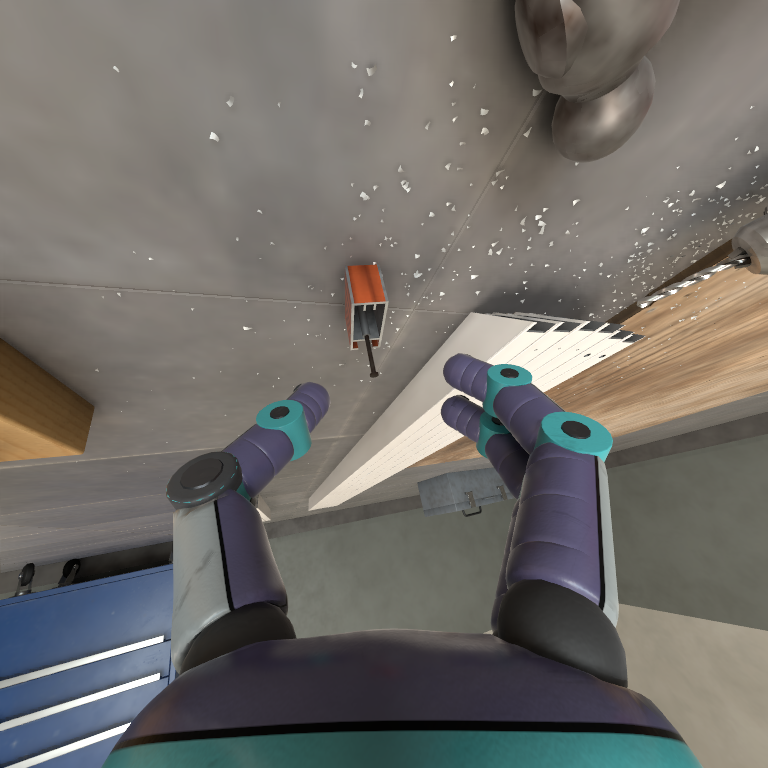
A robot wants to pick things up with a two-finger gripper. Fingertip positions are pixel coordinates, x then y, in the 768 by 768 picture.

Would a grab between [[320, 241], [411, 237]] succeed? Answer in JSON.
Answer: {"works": false, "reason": "misses"}

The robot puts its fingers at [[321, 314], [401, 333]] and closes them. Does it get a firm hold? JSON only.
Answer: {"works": true}

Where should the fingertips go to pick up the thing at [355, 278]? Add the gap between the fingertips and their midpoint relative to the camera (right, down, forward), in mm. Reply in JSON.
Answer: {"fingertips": [[327, 323], [402, 317]], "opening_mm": 41, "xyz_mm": [-10, -35, 159]}

